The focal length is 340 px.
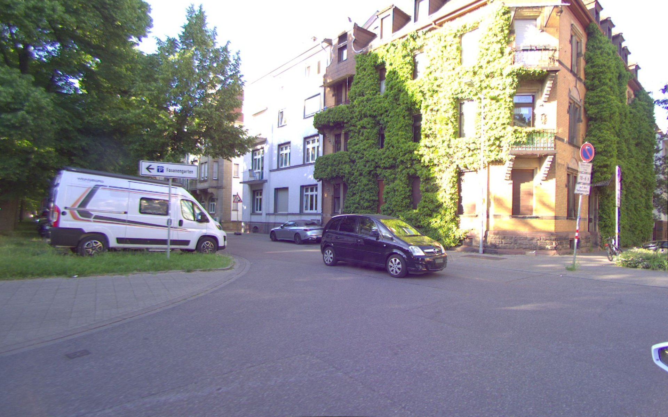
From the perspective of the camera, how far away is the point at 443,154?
55.7ft

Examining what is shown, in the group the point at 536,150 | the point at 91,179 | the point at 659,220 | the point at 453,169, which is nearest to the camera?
the point at 91,179

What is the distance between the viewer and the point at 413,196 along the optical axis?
63.1ft

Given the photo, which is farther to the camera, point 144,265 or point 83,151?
point 83,151

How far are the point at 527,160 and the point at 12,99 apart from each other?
20.4 meters

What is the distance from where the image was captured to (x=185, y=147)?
51.0 ft

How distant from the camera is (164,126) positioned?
15212mm

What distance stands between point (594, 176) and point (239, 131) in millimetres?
18372

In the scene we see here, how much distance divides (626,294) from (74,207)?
13.8 metres

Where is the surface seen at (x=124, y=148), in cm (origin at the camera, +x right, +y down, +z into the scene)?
(-1110, -316, 1789)

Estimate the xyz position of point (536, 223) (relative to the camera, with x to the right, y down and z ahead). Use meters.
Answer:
(9.05, 0.57, 15.50)

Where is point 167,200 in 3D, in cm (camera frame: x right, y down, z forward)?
(-571, -34, 1155)

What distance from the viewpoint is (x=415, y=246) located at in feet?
28.4

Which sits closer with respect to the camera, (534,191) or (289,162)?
(534,191)

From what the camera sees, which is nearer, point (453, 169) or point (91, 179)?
point (91, 179)

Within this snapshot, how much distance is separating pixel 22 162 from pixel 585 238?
26.6 meters

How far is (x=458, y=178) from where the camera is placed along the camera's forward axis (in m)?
17.1

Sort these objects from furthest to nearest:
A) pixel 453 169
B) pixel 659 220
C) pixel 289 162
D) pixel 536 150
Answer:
pixel 659 220
pixel 289 162
pixel 453 169
pixel 536 150

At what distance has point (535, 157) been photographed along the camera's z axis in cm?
1551

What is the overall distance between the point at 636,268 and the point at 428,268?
7.99m

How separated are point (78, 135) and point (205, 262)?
11274 mm

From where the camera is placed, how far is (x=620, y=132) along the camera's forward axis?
71.7ft

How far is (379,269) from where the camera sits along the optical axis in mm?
9586
